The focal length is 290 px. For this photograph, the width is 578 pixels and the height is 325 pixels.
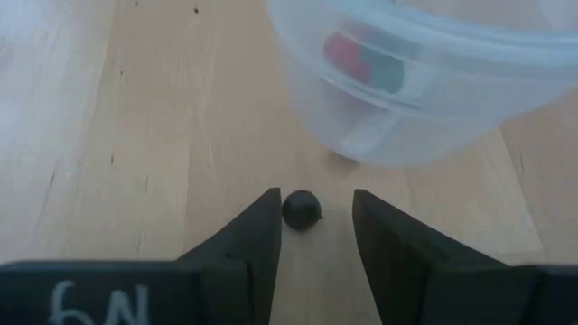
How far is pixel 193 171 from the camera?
4.95 inches

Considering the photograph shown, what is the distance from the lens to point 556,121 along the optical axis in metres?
0.136

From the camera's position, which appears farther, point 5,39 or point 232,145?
point 5,39

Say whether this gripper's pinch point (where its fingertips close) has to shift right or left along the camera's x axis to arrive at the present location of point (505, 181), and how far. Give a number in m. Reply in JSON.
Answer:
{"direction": "right", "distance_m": 0.082}

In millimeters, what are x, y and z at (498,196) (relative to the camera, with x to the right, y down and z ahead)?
(87, 15, 122)

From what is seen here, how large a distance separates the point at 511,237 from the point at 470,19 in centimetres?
11.8

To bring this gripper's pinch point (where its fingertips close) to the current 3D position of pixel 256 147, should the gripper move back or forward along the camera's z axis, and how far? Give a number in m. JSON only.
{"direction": "forward", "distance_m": 0.021}

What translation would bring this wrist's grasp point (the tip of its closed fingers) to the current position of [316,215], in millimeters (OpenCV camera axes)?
(-1, 3, 6)

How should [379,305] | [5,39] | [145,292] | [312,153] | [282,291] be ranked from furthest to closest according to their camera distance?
[5,39]
[312,153]
[282,291]
[379,305]
[145,292]

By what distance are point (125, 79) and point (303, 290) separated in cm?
12.9

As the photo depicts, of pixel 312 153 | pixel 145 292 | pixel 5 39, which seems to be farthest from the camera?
pixel 5 39

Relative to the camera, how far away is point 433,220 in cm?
11.8

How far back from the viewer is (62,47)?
15.1 cm

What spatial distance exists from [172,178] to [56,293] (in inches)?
3.65

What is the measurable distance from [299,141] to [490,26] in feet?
0.407

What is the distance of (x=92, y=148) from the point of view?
13.0 centimetres

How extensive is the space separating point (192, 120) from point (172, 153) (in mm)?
18

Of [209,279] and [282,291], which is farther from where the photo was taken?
[282,291]

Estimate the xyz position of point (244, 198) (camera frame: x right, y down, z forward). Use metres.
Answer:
(-0.020, 0.015, 0.121)

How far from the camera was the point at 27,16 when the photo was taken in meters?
0.160

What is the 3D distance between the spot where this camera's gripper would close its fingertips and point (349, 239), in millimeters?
18

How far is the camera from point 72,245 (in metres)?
0.114

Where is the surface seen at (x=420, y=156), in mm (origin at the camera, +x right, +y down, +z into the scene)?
(55, -2, 125)

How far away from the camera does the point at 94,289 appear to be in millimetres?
35

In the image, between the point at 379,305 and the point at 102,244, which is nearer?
the point at 379,305

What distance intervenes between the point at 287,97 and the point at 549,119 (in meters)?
0.124

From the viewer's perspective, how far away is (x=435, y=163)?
12.7 cm
